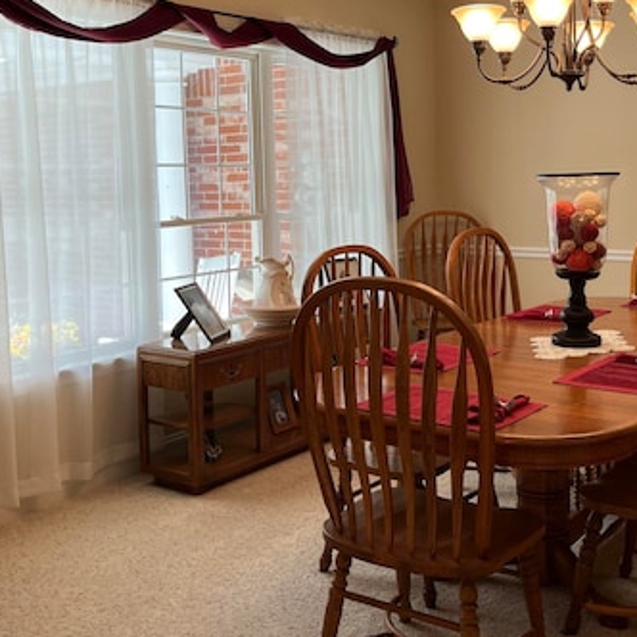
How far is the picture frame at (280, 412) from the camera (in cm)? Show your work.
Edges: (276, 387), (285, 431)
Real span ~ 20.4 cm
Span in pixels = sqrt((285 - 276)**2 + (431 - 387)**2) = 45 px
Focal length ~ 920 px
Distance from the camera = focal length * real span / span in pixels = 920 * 20.4 / 45 = 417.1 cm
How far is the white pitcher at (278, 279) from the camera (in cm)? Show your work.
Edges: (274, 257), (274, 308)
Real span ~ 24.1 cm
Span in pixels = 308 - 257 = 51 px
Distance from the camera = focal length * real span / span in pixels = 920 * 24.1 / 51 = 434.7 cm
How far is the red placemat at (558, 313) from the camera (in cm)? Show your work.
Edges: (507, 318), (608, 311)
Real span ~ 39.4 cm
Span in pixels = sqrt((608 - 507)**2 + (318 - 311)**2) = 101 px
Distance from the camera = focal length * real span / span in pixels = 920 * 39.4 / 101 = 358.9 cm
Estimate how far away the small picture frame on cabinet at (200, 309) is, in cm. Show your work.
Edges: (179, 285), (179, 340)
Real span ~ 23.6 cm
Span in pixels = 340 - 285 = 55 px
Distance from the camera = focal length * real span / span in pixels = 920 * 23.6 / 55 = 394.8 cm
